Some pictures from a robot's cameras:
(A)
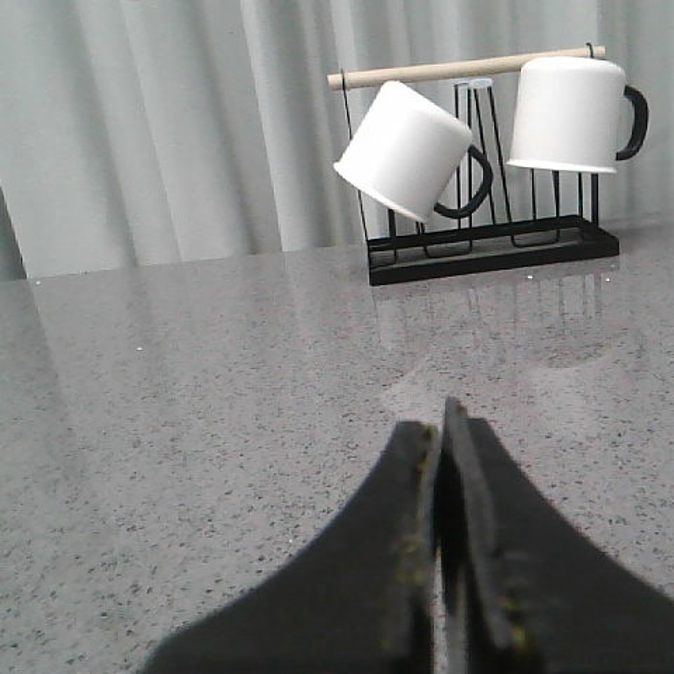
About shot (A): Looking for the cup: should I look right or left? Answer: right
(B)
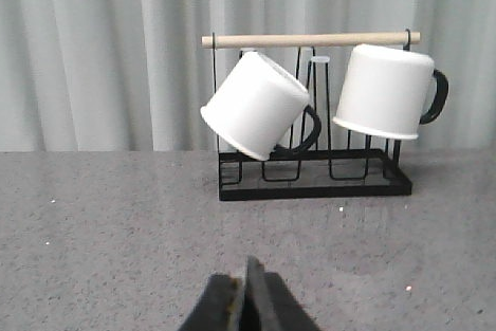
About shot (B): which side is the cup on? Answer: right
